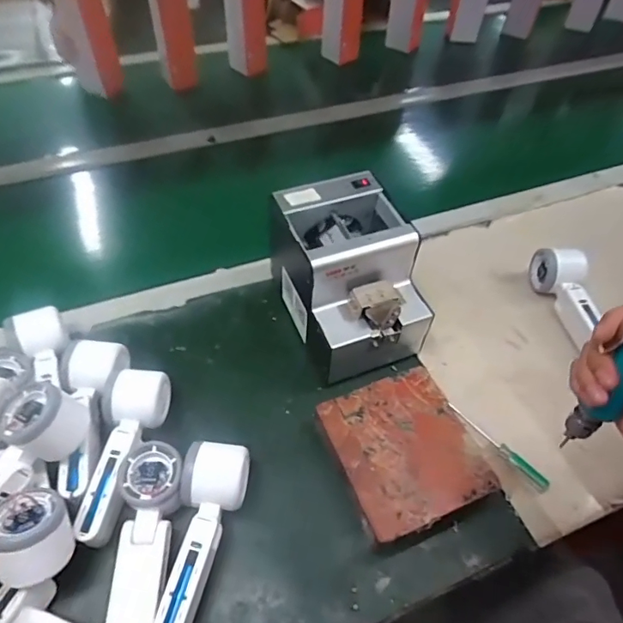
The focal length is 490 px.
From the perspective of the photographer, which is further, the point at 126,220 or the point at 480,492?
the point at 126,220

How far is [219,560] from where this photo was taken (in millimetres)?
441

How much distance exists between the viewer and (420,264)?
651 mm

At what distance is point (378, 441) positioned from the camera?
475 millimetres

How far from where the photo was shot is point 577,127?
1.277 m

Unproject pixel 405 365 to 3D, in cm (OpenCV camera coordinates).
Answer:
(11.2, 6.5, 58.2)

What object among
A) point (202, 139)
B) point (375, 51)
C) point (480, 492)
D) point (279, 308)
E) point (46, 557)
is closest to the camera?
point (46, 557)

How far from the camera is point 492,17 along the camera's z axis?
4.504ft

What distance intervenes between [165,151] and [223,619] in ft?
2.337

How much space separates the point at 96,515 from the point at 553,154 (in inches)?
55.33

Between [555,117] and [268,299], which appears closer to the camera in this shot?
[268,299]

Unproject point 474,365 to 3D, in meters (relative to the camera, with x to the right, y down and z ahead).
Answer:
(0.192, 0.064, 0.578)

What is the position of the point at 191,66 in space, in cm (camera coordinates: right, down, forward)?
(-23.6, -48.3, 96.4)

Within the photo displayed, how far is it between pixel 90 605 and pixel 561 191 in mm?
827

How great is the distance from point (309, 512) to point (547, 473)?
24.3 cm

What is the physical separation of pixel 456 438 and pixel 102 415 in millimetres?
359

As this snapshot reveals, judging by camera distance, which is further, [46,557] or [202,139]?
[202,139]

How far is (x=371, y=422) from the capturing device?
48.9 centimetres

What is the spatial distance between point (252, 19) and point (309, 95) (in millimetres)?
252

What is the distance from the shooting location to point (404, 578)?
43.9 cm

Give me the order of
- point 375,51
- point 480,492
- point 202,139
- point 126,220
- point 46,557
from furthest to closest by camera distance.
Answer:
point 375,51 > point 126,220 > point 202,139 > point 480,492 > point 46,557

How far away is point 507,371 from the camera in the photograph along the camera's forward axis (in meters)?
0.574

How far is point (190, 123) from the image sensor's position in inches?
39.38
